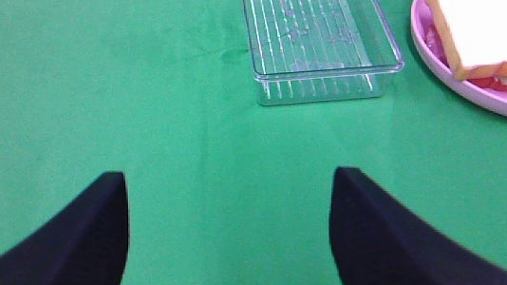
Determine how far the end effector tips are from the sandwich at x=480, y=35.
(a) 395 mm (b) 695 mm (c) 224 mm (d) 127 mm
Answer:
(a)
